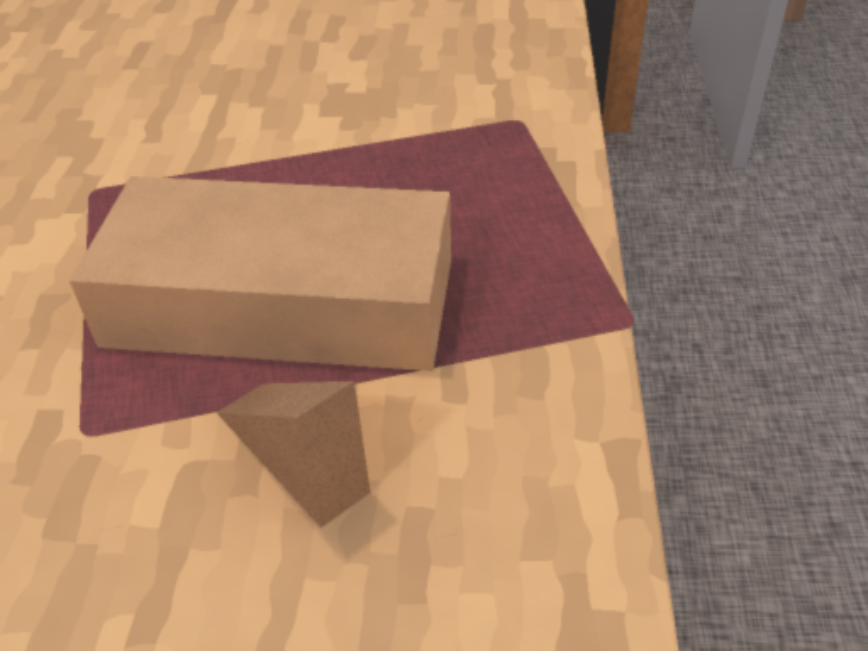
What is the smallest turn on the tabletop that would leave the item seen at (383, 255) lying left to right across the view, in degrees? 7
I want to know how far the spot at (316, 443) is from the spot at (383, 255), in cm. 18.0
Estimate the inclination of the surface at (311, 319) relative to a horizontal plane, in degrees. 90
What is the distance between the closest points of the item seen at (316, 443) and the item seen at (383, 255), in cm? 2.3
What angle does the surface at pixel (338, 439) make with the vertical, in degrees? 0
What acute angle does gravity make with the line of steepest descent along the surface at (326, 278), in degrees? 90
